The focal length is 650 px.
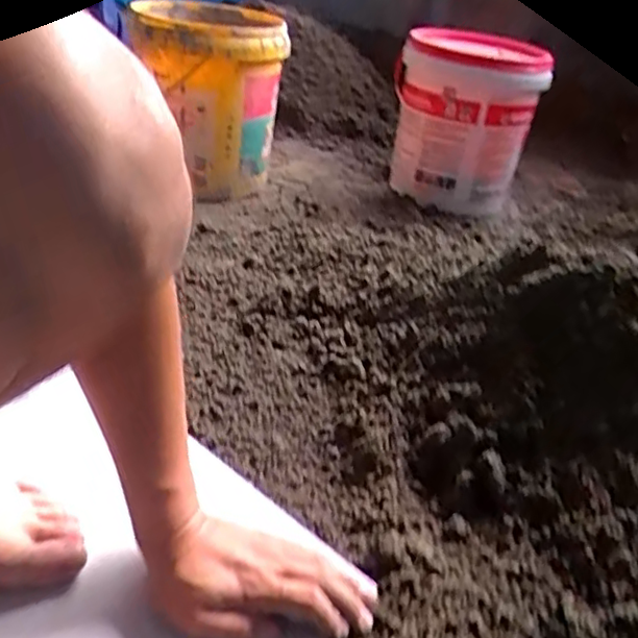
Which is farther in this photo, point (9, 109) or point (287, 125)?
point (287, 125)

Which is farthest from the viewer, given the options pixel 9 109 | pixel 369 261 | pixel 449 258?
pixel 369 261

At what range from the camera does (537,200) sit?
1.524 metres

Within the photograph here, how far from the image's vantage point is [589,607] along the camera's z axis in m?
0.523

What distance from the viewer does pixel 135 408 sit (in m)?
0.444

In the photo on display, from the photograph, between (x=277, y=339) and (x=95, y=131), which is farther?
(x=277, y=339)

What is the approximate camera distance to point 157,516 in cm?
46.3

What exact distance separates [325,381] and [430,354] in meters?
0.122

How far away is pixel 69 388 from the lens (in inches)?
21.90

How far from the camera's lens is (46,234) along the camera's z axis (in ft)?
0.805

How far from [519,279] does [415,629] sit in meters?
0.368

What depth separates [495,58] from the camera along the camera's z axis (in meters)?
1.242

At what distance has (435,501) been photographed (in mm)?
598

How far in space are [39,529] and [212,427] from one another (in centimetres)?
20.0

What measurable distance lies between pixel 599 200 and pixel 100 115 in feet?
4.675

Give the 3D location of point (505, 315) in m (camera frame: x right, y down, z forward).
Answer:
(0.191, -0.004, 0.672)

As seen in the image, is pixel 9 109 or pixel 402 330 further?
pixel 402 330

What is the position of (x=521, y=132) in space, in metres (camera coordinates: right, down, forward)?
(0.437, -0.401, 1.409)

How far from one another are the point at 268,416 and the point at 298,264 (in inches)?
16.32

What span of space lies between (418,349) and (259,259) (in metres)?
0.464

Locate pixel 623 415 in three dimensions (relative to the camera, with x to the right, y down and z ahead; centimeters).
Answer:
(28.9, 9.1, 61.9)

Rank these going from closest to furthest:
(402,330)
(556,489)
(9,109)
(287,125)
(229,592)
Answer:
(9,109), (229,592), (556,489), (402,330), (287,125)

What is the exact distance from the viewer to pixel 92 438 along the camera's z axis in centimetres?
54.1
